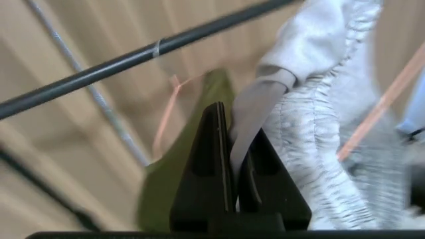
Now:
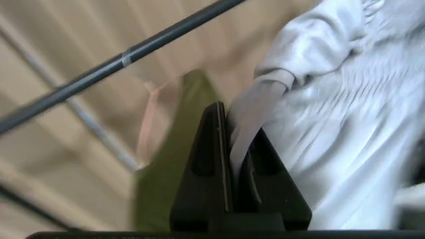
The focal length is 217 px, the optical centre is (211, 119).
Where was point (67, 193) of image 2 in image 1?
[72, 172]
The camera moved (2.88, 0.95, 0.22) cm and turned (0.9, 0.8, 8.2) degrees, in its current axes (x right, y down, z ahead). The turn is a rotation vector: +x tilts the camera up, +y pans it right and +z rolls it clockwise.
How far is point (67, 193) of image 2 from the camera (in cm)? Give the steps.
Match in image 1: (72, 172)
Lens distortion: small
Without the rotation = (72, 172) rotated by (-0.9, -0.8, -8.2) degrees = (76, 196)
Parallax in x = 76 − 67 = 9 px, too small to triangulate
Depth by eye ≈ 66.8 cm
